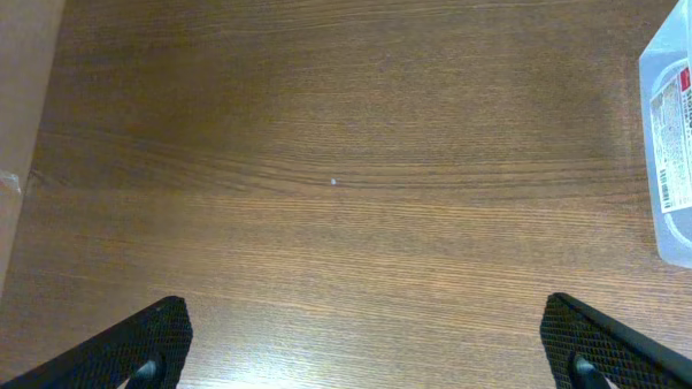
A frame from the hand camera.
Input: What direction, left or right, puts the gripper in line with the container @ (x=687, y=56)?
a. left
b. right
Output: b
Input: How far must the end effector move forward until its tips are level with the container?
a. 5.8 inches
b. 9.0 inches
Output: a
